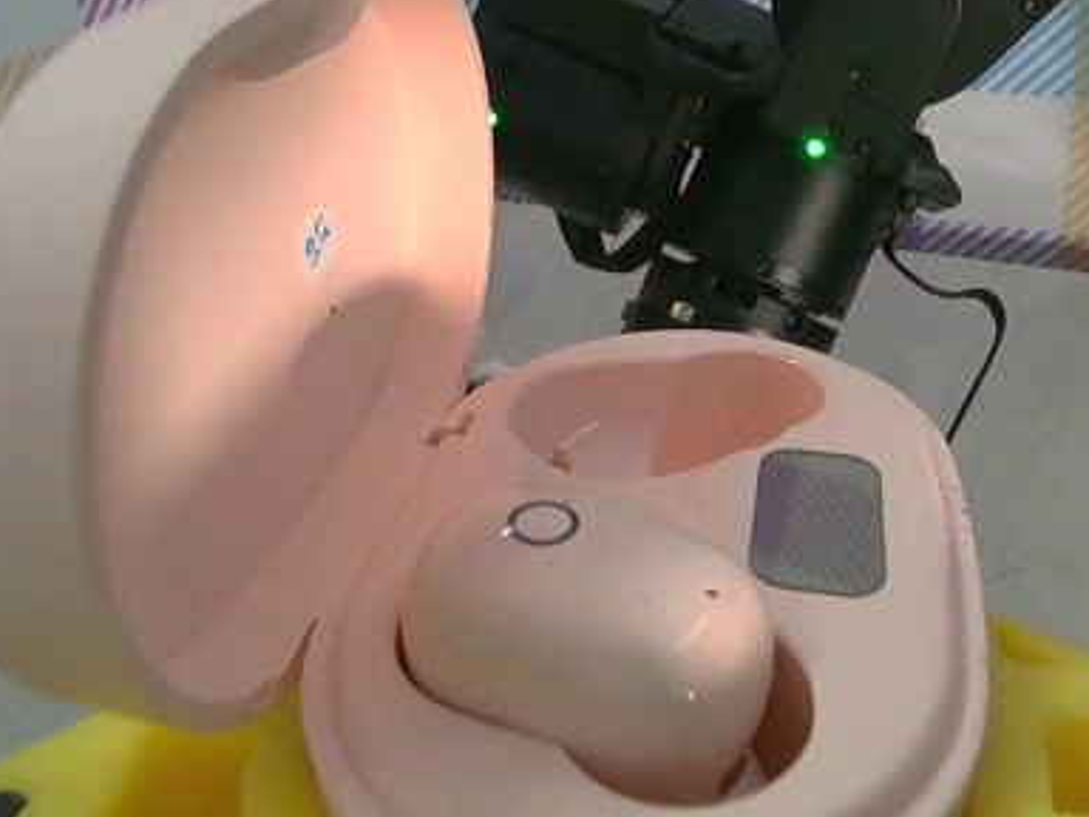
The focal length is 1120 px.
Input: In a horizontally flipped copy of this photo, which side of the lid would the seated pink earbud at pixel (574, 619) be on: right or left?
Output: left
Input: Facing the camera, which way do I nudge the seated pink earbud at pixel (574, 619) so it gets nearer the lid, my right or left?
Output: right
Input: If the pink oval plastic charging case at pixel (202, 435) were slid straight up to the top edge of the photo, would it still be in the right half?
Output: no
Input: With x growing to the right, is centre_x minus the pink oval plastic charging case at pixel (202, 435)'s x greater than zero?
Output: yes
